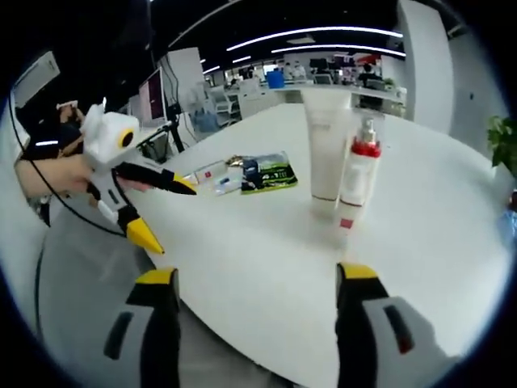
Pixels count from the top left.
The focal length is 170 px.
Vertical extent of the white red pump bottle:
145 mm
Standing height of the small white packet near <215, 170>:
27 mm
